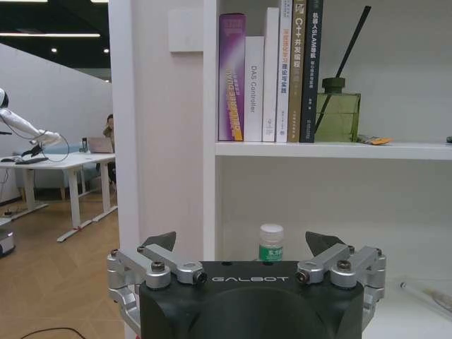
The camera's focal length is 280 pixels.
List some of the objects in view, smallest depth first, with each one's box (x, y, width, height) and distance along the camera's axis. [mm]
- book: [300, 0, 23, 143], 426 mm
- book: [263, 8, 16, 134], 428 mm
- book: [287, 0, 20, 143], 437 mm
- book: [218, 13, 28, 128], 439 mm
- book: [244, 36, 20, 106], 444 mm
- book: [276, 0, 17, 143], 452 mm
- white pill bottle: [258, 224, 26, 38], 454 mm
- green glass diffuser bottle: [315, 78, 46, 64], 506 mm
- white box: [168, 7, 35, 45], 610 mm
- white desk: [0, 153, 117, 89], 2810 mm
- laptop: [88, 137, 25, 16], 3906 mm

